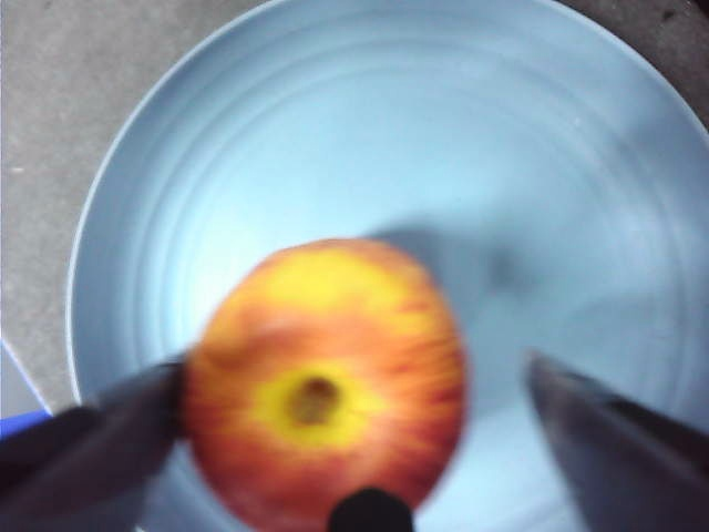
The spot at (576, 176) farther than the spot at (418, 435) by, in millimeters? 53 mm behind.
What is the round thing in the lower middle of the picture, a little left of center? It's a red and yellow apple.
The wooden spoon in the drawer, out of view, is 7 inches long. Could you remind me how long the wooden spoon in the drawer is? 7 inches
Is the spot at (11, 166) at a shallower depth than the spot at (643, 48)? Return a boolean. False
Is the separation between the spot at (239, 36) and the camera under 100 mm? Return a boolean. False
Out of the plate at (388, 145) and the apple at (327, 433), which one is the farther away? The plate is further away.
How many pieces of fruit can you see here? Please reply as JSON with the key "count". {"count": 1}
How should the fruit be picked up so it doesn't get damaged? Grip it gently around its widest part, using just enough force to keep it from slipping or bruising.
